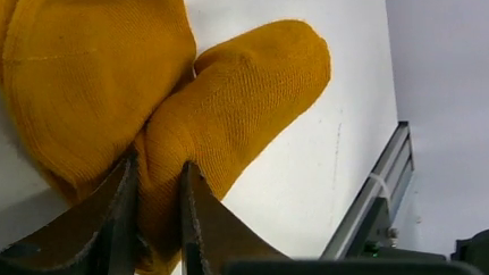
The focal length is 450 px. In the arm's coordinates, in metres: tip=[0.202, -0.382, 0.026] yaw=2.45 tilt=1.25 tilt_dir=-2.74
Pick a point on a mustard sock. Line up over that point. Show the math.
Mustard sock: pixel (262, 77)
Spot straight below the gripper: (118, 169)
Error right in the picture: about 0.015 m
Error up in the picture: about 0.031 m
Picture right, in the arm's axes = (cos(yaw), sin(yaw)) = (cos(2.45), sin(2.45)) = (-0.770, 0.638)
Picture up, in the arm's axes = (-sin(yaw), cos(yaw)) = (-0.638, -0.770)
Move = error right * picture right + error up * picture up = 0.015 * (-0.770, 0.638) + 0.031 * (-0.638, -0.770) = (-0.031, -0.014) m
Target = tip + move = (0.202, -0.382) + (-0.031, -0.014) = (0.171, -0.396) m
Length of the move = sqrt((-0.031)^2 + (-0.014)^2) = 0.034 m
Already lined up (within 0.02 m)? 0.034 >= 0.02, so no
